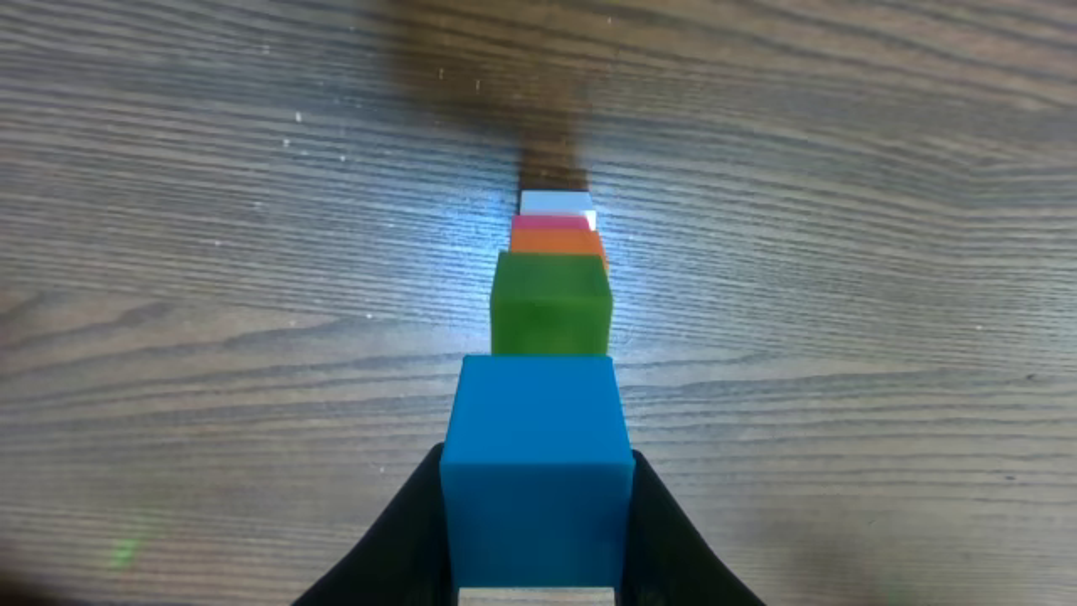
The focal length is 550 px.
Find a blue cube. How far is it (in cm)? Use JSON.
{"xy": [535, 457], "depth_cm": 7.5}
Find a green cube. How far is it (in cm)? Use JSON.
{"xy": [551, 300], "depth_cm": 11.7}
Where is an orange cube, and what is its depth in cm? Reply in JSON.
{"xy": [589, 244], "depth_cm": 14.9}
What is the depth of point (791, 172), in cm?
20.5
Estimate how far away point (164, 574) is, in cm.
29.5
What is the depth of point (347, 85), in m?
0.19
